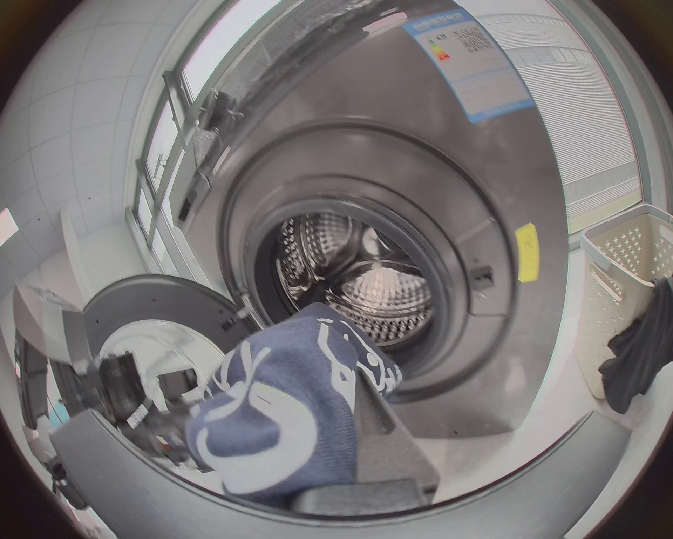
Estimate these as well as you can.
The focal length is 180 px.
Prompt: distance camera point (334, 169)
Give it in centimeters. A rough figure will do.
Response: Estimated at 17 centimeters.

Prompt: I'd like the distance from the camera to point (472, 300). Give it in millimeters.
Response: Its depth is about 162 millimeters.

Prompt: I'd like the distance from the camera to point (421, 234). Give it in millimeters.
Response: Roughly 157 millimeters.

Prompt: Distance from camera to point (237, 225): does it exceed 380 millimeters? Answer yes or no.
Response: no

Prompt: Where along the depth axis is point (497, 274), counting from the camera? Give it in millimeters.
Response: About 139 millimeters.

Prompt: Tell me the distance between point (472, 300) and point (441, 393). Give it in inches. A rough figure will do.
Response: Estimated: 7 inches.

